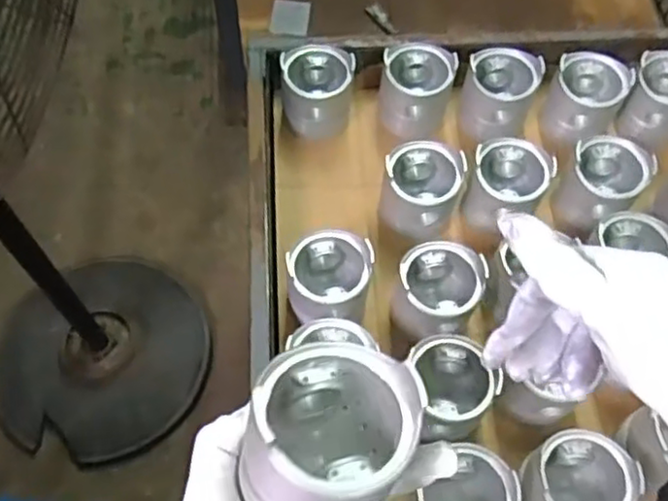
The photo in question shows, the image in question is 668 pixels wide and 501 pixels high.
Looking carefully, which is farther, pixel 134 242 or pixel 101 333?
pixel 134 242

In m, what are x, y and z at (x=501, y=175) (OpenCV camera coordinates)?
(0.193, -0.087, 0.783)

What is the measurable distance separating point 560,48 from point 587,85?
59 mm

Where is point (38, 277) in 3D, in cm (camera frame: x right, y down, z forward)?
(-45.9, 4.1, 105.6)

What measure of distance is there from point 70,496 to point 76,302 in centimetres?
33.3

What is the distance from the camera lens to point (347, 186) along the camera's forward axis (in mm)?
824

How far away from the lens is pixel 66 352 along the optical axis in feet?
4.235

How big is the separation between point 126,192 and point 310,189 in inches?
34.02

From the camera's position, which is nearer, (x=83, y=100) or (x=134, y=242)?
(x=134, y=242)

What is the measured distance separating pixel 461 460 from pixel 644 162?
38.8cm

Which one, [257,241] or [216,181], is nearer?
[257,241]

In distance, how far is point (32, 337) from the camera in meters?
1.319

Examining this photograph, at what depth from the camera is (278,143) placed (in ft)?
2.762

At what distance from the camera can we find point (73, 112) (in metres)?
1.656

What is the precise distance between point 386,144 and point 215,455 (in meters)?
0.546

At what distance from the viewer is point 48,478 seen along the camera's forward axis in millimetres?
1243

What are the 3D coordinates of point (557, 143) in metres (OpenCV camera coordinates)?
(0.281, -0.135, 0.853)

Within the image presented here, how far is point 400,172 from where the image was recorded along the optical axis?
771 millimetres

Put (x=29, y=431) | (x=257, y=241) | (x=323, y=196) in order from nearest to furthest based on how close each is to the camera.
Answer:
(x=257, y=241)
(x=323, y=196)
(x=29, y=431)

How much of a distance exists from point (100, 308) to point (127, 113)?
0.555 m

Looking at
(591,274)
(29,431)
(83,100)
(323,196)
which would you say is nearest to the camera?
(591,274)

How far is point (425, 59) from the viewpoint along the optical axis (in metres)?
0.825

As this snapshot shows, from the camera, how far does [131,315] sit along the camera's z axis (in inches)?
52.90
